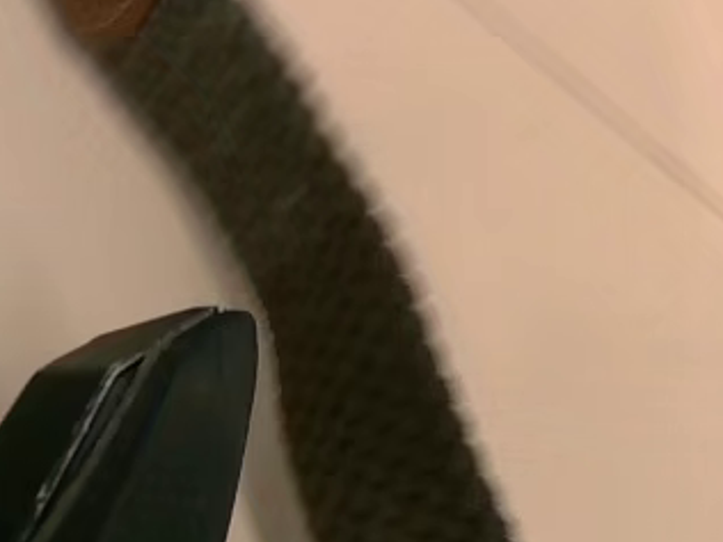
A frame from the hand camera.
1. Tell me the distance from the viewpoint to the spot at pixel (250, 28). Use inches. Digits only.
5.3
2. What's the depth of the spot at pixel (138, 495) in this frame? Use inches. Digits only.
2.7
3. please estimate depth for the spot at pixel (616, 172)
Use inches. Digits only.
7.1
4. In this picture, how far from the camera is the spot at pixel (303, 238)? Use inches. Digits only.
5.0
